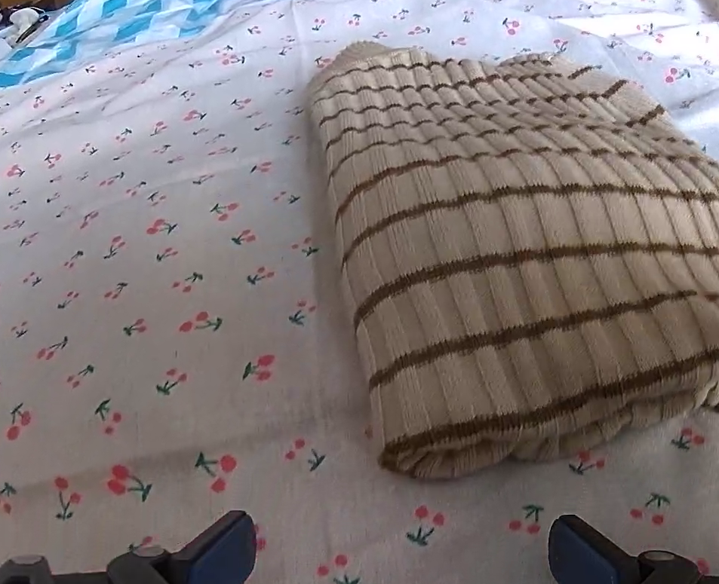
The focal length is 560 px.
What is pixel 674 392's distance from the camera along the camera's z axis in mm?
163

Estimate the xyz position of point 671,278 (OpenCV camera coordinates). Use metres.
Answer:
(0.109, -0.008, 0.177)

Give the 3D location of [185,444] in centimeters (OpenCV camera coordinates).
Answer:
(-6.5, 5.4, 19.5)

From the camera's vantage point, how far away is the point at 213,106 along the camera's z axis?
41.1 centimetres

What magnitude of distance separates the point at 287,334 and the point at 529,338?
3.87 inches

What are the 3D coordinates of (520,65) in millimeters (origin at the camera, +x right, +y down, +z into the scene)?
(94, -142, 317)

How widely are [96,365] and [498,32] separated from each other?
0.392m

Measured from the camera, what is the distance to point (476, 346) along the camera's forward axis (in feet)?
0.560

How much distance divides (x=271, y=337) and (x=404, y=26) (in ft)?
1.170

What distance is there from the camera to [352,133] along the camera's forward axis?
254mm

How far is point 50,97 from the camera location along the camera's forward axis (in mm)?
533

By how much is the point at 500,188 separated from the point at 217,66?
34.0 centimetres

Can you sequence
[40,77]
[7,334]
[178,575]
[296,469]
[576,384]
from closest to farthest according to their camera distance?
[178,575]
[576,384]
[296,469]
[7,334]
[40,77]

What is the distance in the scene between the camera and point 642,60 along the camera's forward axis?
352 mm

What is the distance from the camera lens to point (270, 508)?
17.9 cm

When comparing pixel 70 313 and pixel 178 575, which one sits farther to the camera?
pixel 70 313

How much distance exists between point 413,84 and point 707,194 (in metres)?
0.170

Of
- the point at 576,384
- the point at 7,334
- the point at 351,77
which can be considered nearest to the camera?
the point at 576,384

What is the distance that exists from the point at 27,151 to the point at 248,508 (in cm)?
39.2

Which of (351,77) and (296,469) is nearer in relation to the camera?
(296,469)

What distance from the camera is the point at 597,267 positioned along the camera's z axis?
18.0cm

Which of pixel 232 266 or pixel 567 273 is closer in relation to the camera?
pixel 567 273

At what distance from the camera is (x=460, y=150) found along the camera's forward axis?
0.221 metres
